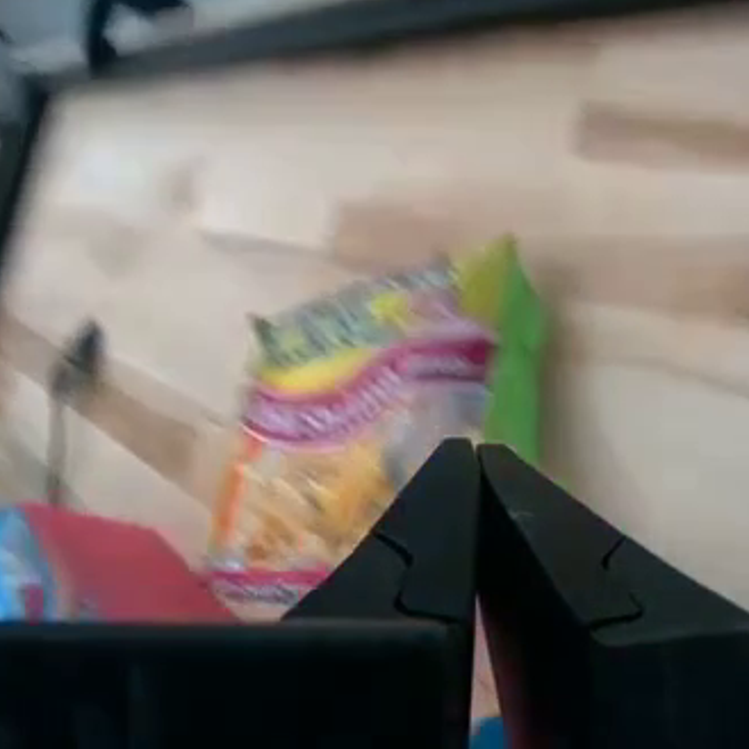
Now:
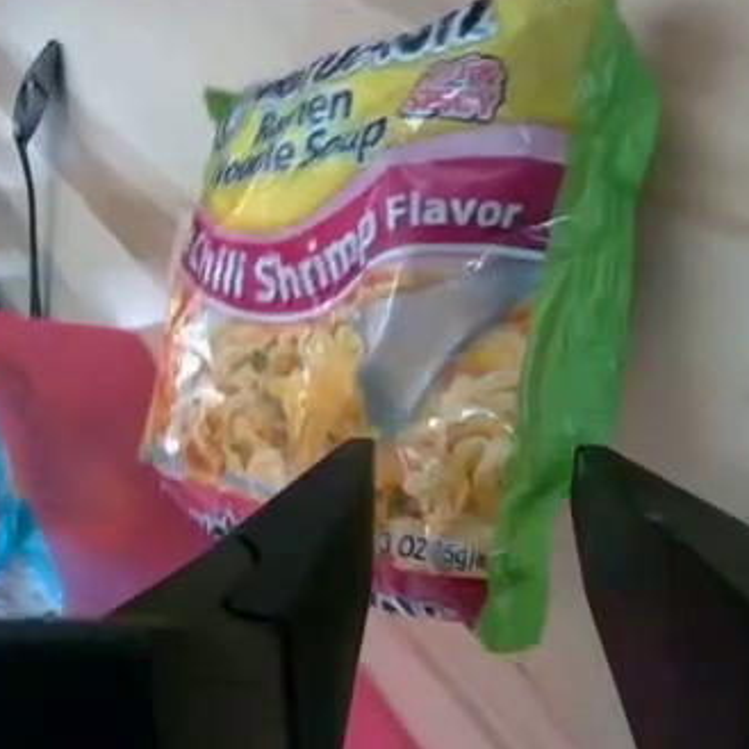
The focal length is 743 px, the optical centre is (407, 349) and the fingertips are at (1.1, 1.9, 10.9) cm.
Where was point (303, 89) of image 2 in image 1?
[333, 307]
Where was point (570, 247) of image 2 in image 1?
[502, 385]
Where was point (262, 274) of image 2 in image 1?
[312, 419]
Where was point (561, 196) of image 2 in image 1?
[496, 358]
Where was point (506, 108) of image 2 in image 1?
[463, 311]
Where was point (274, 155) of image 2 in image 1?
[316, 346]
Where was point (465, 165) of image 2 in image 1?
[442, 342]
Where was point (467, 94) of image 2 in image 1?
[440, 305]
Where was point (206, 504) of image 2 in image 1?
[264, 583]
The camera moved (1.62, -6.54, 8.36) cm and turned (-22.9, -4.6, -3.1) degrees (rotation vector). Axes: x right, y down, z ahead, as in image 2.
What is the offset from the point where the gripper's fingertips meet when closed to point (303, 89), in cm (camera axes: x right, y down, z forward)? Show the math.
Same point in image 1: (333, 307)
Lens distortion: small
Without the rotation = (333, 307) rotated by (22.9, 4.6, 3.1) degrees = (400, -17)
Parallax in y = -17 − 89 = -106 px
Pixels from centre = -17 − 349 = -366 px
Depth = (focal length × move down − pixels from centre × move ahead) ÷ parallax = (743 × (-6.54) − (-366) × 8.36) ÷ (-106) = (-4859.22 − (-3059.76)) ÷ (-106) = -1799.46 ÷ (-106) = 17.0 cm
Right of the camera = (x − centre x) × depth ÷ focal length = (303 − 407) × 17.0 ÷ 743 = -2.4 cm
Down from the camera = (y − centre y) × depth ÷ focal length = (89 − 349) × 17.0 ÷ 743 = -5.9 cm
Offset = (right, down, depth) − fingertips = (-2.4, -5.9, 17.0) − (1.1, 1.9, 10.9) = (-3.5, -7.8, 6.1) cm
Is that point where the fingertips would close? no
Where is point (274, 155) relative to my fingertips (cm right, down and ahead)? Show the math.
Same point in image 1: (316, 346)
Lens distortion: small
Without the rotation = (316, 346) rotated by (22.9, 4.6, 3.1) degrees = (380, 29)
Parallax in y = 29 − 155 = -126 px
Pixels from centre = 29 − 349 = -320 px
Depth = (focal length × move down − pixels from centre × move ahead) ÷ parallax = (743 × (-6.54) − (-320) × 8.36) ÷ (-126) = (-4859.22 − (-2675.2)) ÷ (-126) = -2184.02 ÷ (-126) = 17.3 cm
Right of the camera = (x − centre x) × depth ÷ focal length = (274 − 407) × 17.3 ÷ 743 = -3.1 cm
Down from the camera = (y − centre y) × depth ÷ focal length = (155 − 349) × 17.3 ÷ 743 = -4.5 cm
Offset = (right, down, depth) − fingertips = (-3.1, -4.5, 17.3) − (1.1, 1.9, 10.9) = (-4.2, -6.4, 6.4) cm
Is that point where the fingertips would close? no
